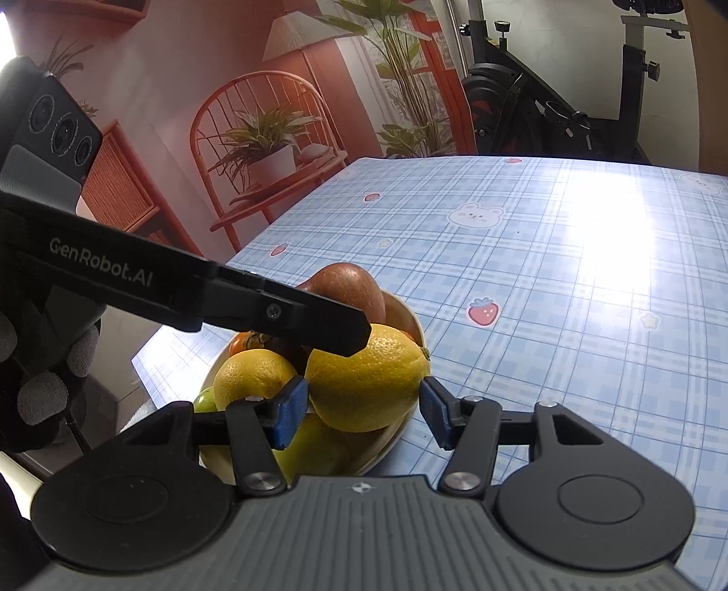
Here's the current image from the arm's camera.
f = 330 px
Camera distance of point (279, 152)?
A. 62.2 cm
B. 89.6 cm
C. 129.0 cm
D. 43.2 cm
B
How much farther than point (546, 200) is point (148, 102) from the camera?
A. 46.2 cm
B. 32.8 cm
B
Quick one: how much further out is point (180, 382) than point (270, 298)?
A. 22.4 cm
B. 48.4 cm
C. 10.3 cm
A
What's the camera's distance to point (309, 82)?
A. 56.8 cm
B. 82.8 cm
B
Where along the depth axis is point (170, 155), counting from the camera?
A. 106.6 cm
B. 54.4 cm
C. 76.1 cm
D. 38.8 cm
C
